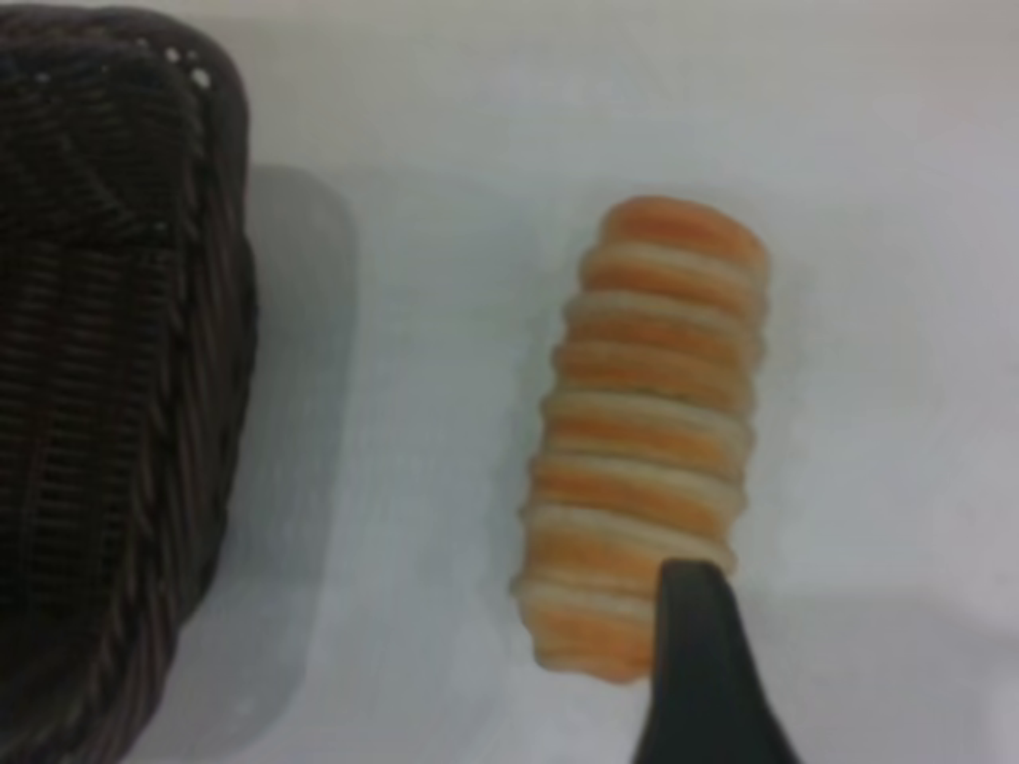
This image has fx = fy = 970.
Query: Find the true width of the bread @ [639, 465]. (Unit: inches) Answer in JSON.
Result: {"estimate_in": 2.3}
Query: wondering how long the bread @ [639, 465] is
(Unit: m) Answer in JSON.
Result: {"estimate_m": 0.142}
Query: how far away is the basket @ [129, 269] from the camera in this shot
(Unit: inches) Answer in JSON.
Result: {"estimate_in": 13.2}
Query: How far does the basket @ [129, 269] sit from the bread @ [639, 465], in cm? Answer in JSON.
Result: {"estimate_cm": 18.9}
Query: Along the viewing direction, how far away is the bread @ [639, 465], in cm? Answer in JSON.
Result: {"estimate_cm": 26.8}
